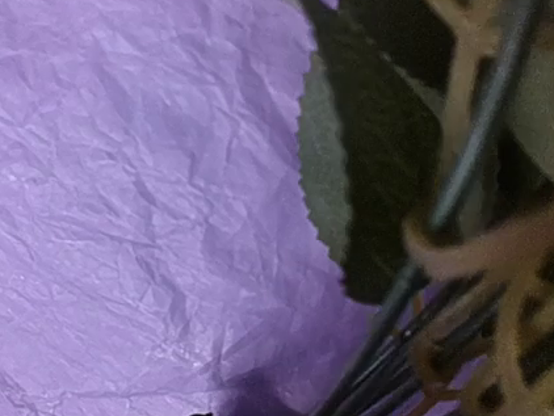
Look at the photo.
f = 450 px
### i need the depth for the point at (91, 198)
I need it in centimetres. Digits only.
8.2

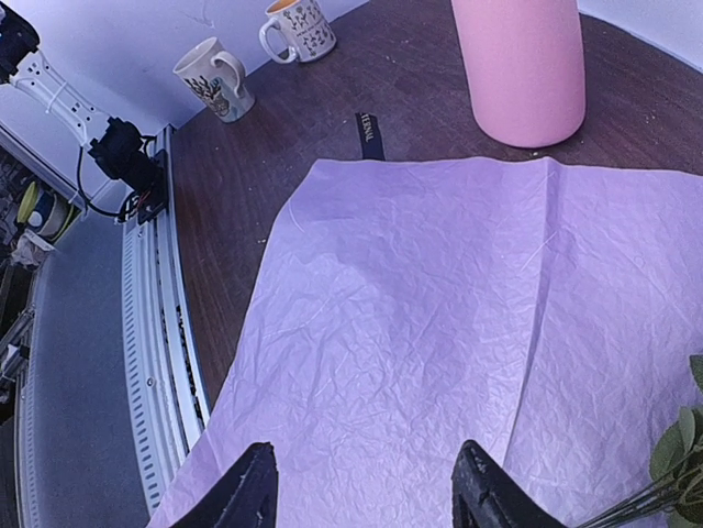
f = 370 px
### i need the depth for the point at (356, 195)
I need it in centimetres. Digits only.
37.5

